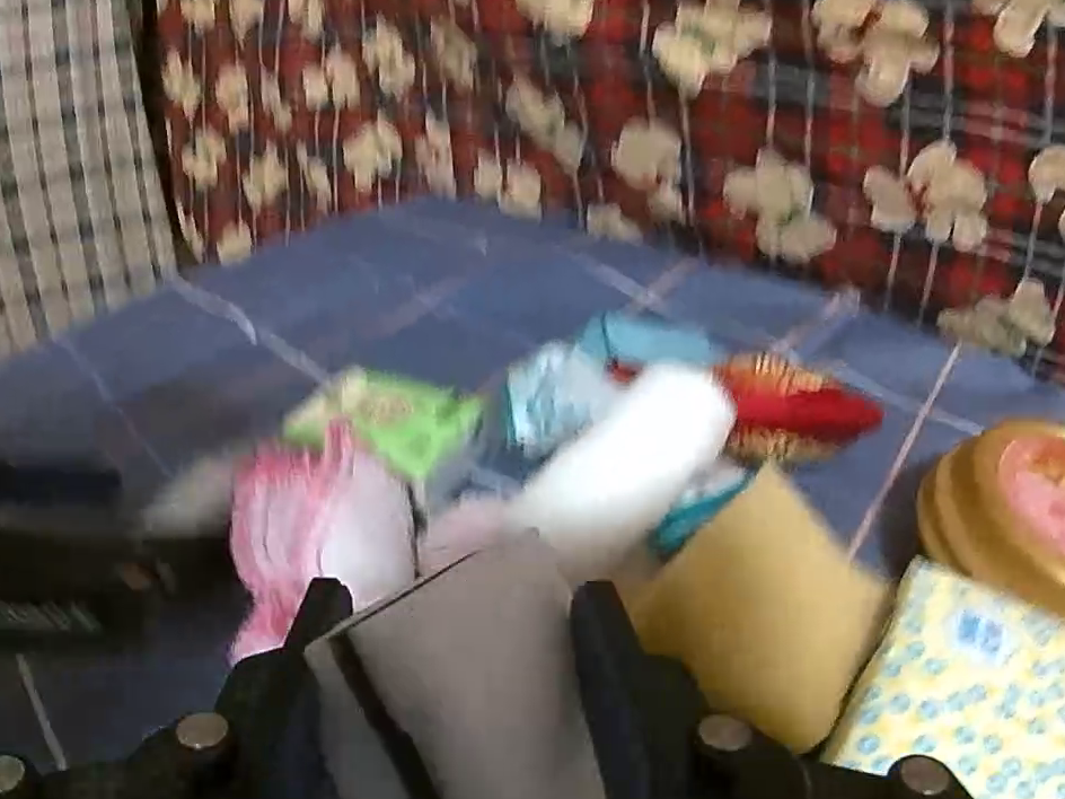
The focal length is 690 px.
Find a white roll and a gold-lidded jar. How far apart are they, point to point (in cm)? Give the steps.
White roll: at (615, 480), depth ≈ 18.3 cm
Gold-lidded jar: at (1035, 510), depth ≈ 16.1 cm
Difference across the image ≈ 14.0 cm
Depth difference = 18.3 − 16.1 = 2.2 cm
Total distance = √(difference across the image² + depth difference²) = √(14.0² + 2.2²) = 14.2 cm
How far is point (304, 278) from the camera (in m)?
0.455
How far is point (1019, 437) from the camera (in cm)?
18.9
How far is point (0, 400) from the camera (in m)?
0.344
